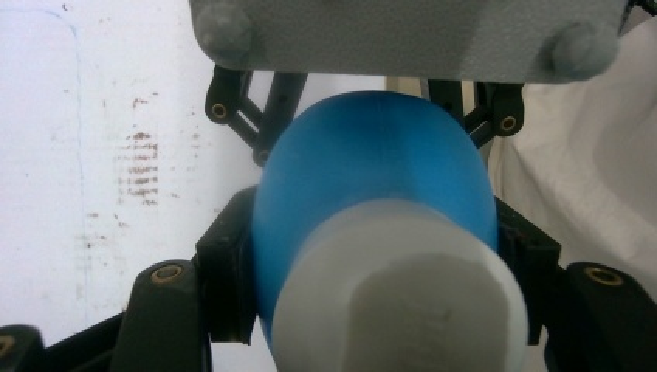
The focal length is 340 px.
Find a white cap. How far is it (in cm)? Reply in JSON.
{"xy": [400, 299], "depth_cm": 5.1}
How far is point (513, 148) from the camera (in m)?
0.415
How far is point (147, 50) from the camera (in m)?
0.326
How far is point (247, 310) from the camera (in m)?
0.078
